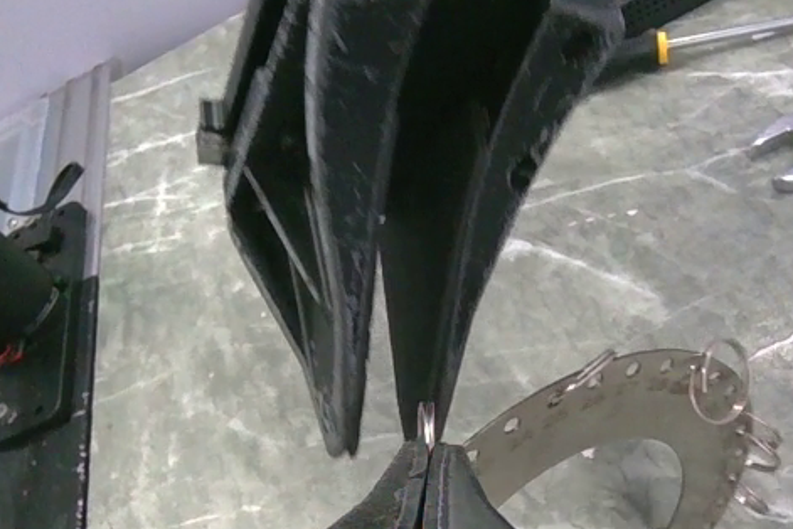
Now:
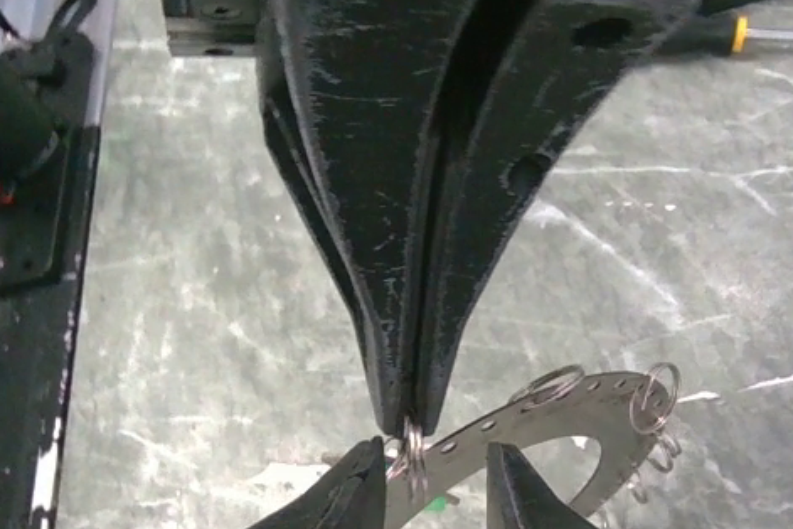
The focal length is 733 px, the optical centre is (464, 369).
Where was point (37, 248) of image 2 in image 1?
[47, 392]
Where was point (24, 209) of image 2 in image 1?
[33, 362]
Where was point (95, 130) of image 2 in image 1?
[93, 280]
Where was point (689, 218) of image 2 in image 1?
[652, 217]
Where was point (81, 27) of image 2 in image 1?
[73, 197]
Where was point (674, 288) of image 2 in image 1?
[652, 284]
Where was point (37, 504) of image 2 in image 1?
out of view
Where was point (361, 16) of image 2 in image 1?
moved
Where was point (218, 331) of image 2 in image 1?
[219, 430]
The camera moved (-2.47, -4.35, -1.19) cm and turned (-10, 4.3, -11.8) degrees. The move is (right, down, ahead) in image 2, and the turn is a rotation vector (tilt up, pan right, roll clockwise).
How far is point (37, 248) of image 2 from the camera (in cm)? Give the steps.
Match in image 1: (47, 392)
Lens distortion: small
Corrected for the turn = (47, 392) rotated by (10, -4.3, 11.8) degrees = (-21, 164)
Disparity in y = 164 - 248 = -84 px
Pixels from centre = 164 - 369 = -205 px
Depth = (focal length × move down - pixels from centre × move ahead) / disparity = (733 × (-4.35) - (-205) × (-1.19)) / (-84) = (-3188.55 - 243.95) / (-84) = -3432.5 / (-84) = 40.9 cm
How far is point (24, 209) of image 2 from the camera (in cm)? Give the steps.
Match in image 1: (33, 362)
Lens distortion: small
Corrected for the turn = (33, 362) rotated by (10, -4.3, 11.8) degrees = (-33, 128)
Disparity in y = 128 - 209 = -81 px
Pixels from centre = 128 - 369 = -241 px
Depth = (focal length × move down - pixels from centre × move ahead) / disparity = (733 × (-4.35) - (-241) × (-1.19)) / (-81) = (-3188.55 - 286.79) / (-81) = -3475.34 / (-81) = 42.9 cm
